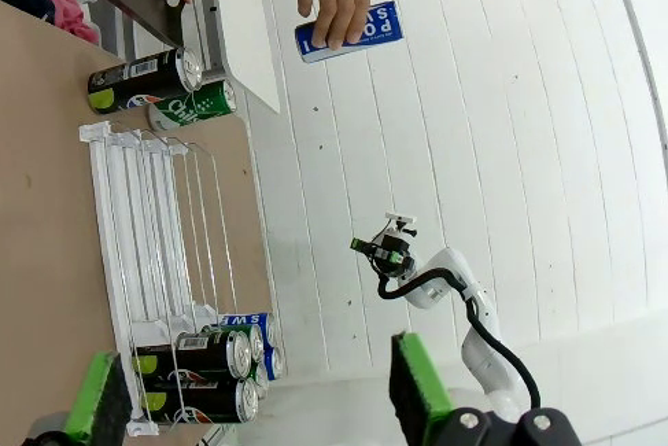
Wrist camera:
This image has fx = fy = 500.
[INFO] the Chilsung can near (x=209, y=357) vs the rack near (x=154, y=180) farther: rack
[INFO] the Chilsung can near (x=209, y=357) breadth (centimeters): 5.6
